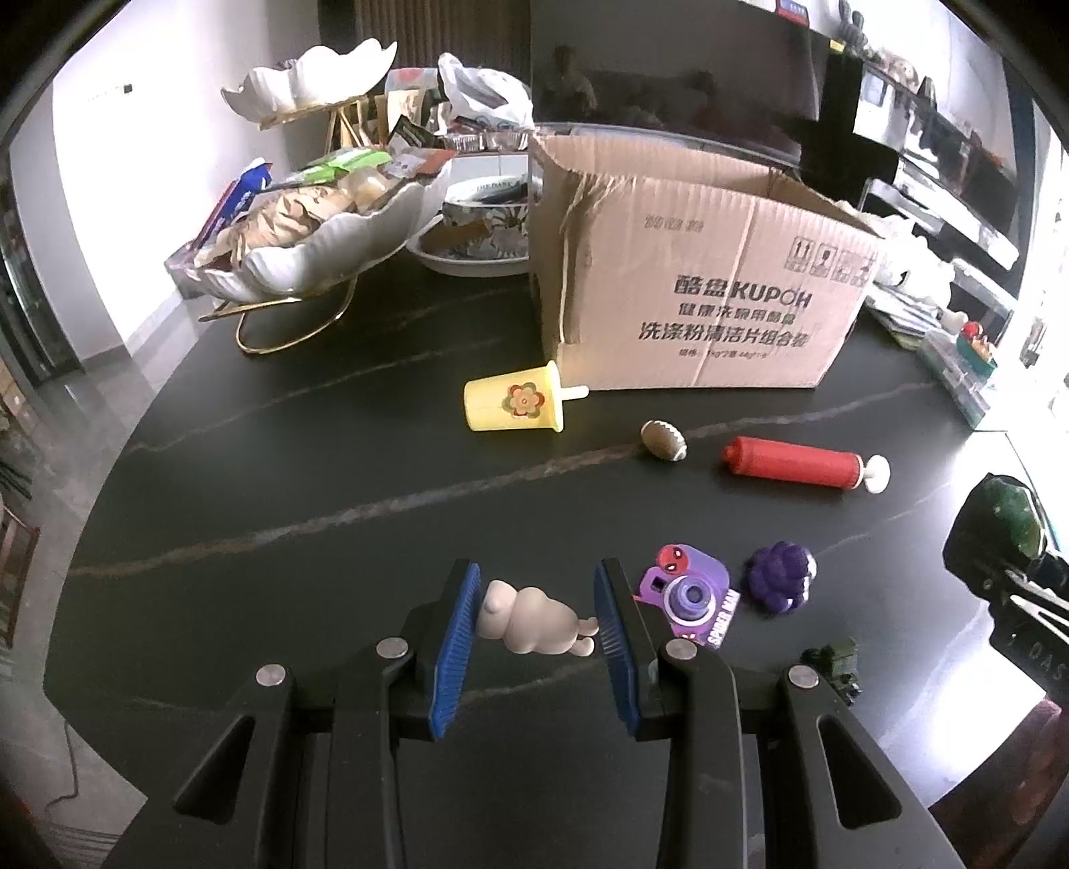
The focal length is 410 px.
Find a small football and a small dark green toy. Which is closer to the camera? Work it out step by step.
Small football: at (664, 440), depth ≈ 23.6 cm
Small dark green toy: at (832, 665), depth ≈ 13.6 cm
Depths: 13.6 < 23.6
Closer to the camera: small dark green toy
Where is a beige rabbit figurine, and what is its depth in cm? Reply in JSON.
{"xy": [531, 618], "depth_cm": 10.6}
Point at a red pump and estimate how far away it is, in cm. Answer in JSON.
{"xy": [795, 464], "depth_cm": 22.3}
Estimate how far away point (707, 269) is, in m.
0.201
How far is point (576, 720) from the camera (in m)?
0.159
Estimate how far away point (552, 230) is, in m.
0.204
